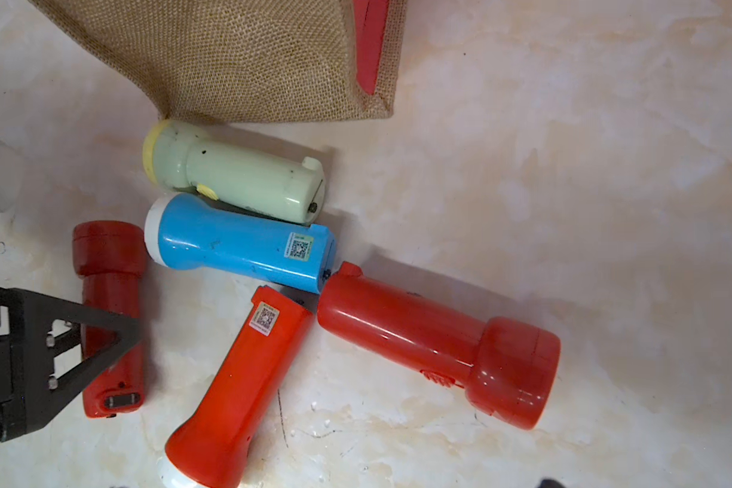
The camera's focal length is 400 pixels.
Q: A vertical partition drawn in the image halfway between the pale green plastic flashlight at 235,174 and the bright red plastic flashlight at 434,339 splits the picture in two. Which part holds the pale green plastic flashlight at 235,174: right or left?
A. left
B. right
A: A
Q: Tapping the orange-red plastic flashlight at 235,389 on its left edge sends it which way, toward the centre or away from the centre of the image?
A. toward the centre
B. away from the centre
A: A
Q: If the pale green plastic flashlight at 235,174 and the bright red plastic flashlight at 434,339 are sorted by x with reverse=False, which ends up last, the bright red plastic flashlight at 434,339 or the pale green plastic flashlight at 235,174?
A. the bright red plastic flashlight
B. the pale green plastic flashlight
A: A
